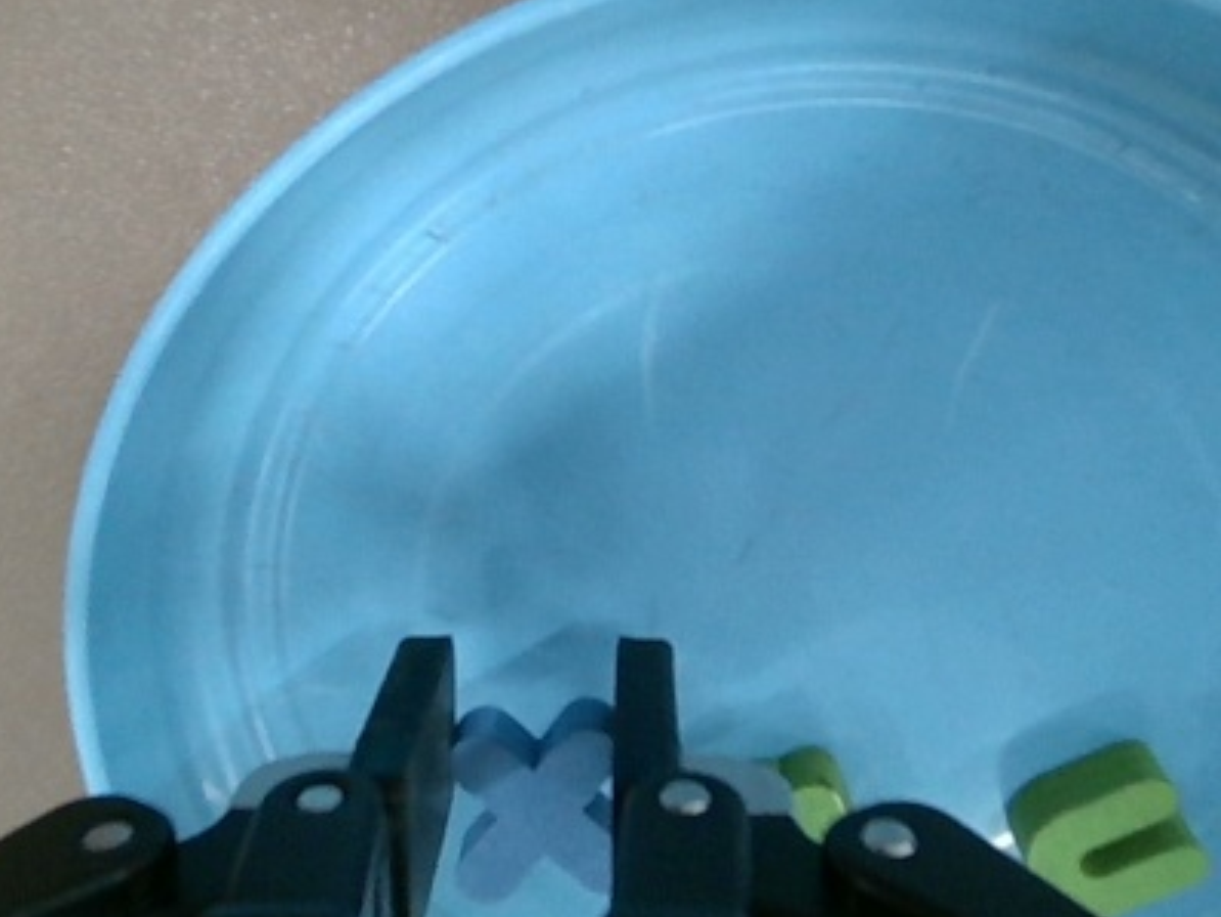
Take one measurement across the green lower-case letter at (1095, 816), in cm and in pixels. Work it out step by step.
Actual size ≈ 2.5 cm
Opposite edges: (1069, 761), (1140, 910)
Apparent size = √((1140 − 1069)² + (910 − 761)²) = 165 px
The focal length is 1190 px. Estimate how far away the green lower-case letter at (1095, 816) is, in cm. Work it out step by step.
Distance from the camera = focal length × actual size ÷ apparent size = 1190 × 2.5 ÷ 165 = 18.0 cm
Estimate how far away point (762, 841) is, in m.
0.119
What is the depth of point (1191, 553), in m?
0.164
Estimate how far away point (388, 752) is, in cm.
13.0
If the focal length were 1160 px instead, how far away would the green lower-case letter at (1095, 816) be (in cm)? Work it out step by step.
Distance from the camera = focal length × actual size ÷ apparent size = 1160 × 2.5 ÷ 165 = 17.6 cm
